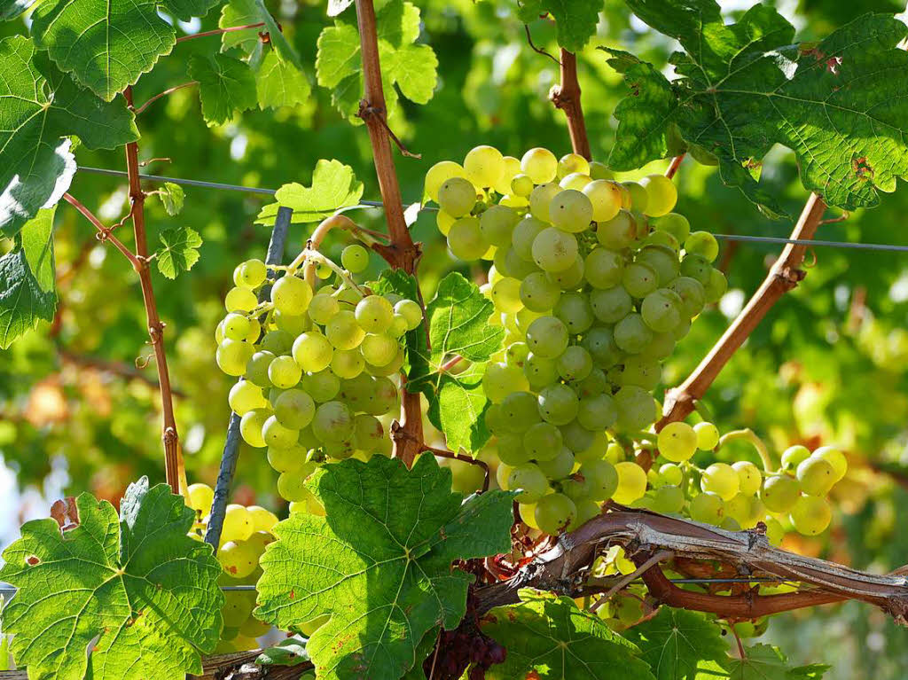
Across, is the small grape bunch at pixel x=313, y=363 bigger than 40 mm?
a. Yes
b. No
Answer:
a
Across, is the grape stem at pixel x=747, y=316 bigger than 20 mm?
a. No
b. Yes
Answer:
a
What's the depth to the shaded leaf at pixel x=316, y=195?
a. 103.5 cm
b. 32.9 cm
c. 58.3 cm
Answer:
c
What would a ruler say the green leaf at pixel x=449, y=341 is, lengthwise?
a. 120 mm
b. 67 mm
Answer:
b
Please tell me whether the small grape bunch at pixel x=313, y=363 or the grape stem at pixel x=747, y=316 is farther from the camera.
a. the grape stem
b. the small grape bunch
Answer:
a
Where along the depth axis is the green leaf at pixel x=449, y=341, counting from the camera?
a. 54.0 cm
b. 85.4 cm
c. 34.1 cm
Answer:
a
